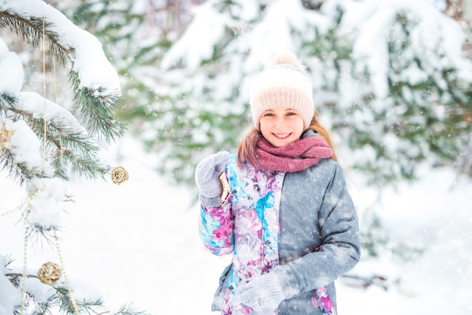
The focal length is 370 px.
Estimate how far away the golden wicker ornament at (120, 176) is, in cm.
129.9
